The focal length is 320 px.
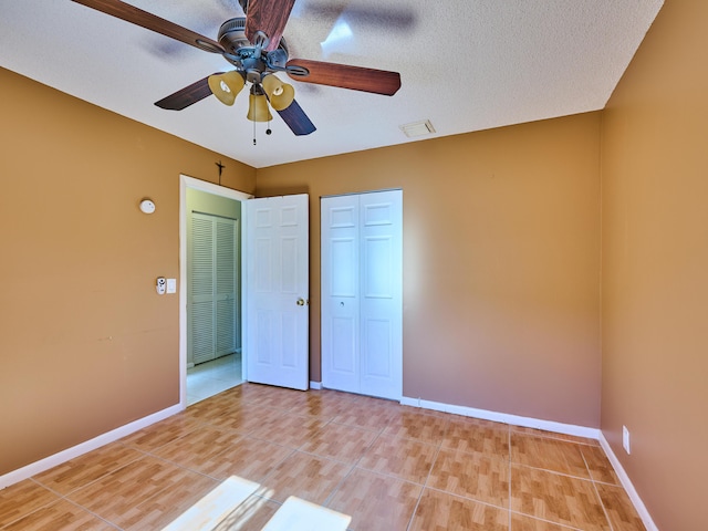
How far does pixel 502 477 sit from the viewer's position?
204 cm

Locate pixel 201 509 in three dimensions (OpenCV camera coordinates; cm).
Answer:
(-83, 132, 176)

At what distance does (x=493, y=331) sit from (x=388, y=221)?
54.2 inches

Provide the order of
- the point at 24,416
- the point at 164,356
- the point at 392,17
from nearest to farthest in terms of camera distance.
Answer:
the point at 392,17
the point at 24,416
the point at 164,356

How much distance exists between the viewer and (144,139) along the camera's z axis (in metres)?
2.70

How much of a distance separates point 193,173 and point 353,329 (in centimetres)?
221

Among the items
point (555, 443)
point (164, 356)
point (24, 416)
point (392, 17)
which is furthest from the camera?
point (164, 356)

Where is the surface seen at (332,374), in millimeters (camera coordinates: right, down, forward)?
(-233, 1175, 3494)

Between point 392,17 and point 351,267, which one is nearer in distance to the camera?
point 392,17

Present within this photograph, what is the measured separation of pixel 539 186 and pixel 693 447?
195cm

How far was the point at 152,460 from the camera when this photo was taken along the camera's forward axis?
221 centimetres

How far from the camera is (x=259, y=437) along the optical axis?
8.27 ft

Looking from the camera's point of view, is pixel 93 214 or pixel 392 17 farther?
pixel 93 214

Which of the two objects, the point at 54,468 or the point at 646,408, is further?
the point at 54,468

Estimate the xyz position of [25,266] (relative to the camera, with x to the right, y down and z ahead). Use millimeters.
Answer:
(-2064, 3, 2039)

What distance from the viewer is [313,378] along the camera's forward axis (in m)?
3.56

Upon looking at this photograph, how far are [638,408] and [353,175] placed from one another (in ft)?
9.25

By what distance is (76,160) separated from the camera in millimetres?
2283

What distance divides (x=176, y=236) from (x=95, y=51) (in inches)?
59.2

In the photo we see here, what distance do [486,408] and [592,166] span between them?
214 centimetres

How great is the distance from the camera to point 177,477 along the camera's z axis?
203 cm

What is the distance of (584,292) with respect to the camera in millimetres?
2490

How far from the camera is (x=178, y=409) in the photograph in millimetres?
2957
